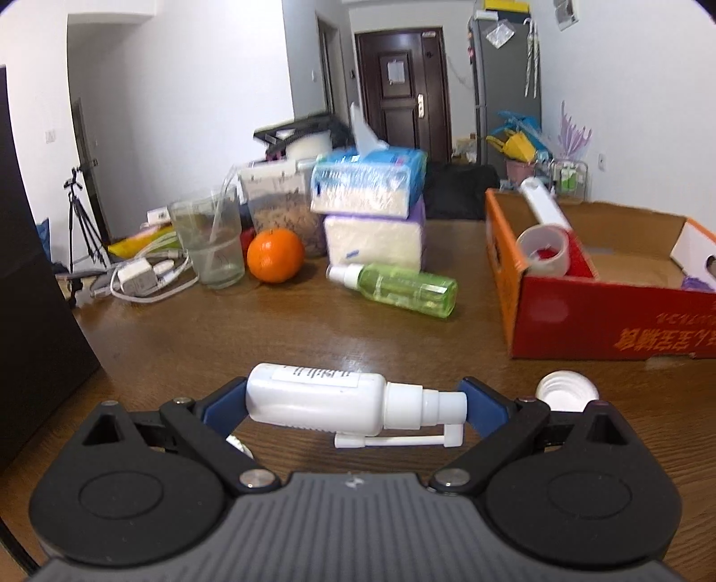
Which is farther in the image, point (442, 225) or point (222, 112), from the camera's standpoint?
point (222, 112)

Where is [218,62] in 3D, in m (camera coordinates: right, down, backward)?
(-1.140, -1.948, -2.085)

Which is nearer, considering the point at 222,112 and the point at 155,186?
the point at 222,112

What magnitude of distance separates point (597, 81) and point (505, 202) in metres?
1.687

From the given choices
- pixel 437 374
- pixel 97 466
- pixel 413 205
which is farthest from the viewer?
pixel 413 205

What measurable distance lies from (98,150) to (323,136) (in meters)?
4.154

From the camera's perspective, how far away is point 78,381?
0.230m

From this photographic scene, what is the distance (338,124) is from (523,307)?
296 millimetres

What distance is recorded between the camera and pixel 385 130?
4126mm

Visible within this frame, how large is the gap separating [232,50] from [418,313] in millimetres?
2849

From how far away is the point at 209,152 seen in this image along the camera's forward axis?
2.552 m

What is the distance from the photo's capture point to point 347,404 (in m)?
0.124

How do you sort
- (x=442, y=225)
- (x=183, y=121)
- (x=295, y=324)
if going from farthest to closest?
1. (x=183, y=121)
2. (x=442, y=225)
3. (x=295, y=324)

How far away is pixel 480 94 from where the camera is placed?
7.442ft

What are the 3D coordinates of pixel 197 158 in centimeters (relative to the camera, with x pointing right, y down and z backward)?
(-144.8, -127.1, -260.6)

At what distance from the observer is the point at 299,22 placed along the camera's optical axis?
2.102 metres

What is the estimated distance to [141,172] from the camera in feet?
9.249

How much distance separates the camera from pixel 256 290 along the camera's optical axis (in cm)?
35.5

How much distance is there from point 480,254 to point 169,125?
3231 mm

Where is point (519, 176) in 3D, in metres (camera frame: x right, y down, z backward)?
(1.229, -0.920, -2.194)

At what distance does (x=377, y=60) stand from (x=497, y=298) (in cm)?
458.7

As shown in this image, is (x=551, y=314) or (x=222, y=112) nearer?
(x=551, y=314)

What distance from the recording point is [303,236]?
1.307ft
